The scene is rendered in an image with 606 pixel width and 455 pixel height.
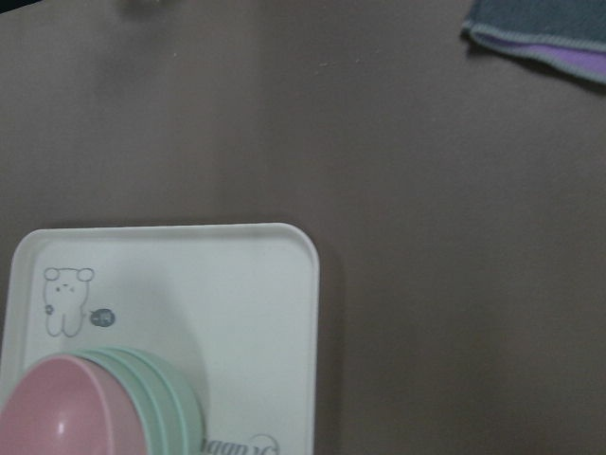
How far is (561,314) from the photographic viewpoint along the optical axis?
0.911 ft

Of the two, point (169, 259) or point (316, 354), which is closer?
point (316, 354)

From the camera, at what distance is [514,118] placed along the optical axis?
30.1 centimetres

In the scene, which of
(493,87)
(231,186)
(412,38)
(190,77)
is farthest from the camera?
(190,77)

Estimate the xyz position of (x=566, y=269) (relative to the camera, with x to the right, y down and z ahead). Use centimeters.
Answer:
(16.8, 2.8, 28.0)

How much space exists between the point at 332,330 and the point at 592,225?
186 millimetres

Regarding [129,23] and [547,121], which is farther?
[129,23]

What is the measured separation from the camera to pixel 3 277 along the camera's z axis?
437 mm

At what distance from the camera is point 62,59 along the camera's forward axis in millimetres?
449

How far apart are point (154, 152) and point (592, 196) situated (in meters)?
0.344

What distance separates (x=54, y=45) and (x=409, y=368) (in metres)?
0.465

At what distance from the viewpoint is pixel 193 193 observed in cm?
37.8

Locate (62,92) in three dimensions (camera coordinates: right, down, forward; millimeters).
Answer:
(-245, -136, 443)

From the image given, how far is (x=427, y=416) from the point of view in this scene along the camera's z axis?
0.970 ft

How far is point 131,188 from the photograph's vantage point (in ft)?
1.312

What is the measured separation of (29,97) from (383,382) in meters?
0.448

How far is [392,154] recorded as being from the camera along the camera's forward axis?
32.6 centimetres

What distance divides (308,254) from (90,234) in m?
0.212

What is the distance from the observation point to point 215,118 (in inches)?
14.96

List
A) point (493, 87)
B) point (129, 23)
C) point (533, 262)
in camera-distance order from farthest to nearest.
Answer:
point (129, 23), point (493, 87), point (533, 262)

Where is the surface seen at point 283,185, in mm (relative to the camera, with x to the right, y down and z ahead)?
(-17, -33, 351)

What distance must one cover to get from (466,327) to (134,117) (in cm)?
33.7

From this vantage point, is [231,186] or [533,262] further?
[231,186]
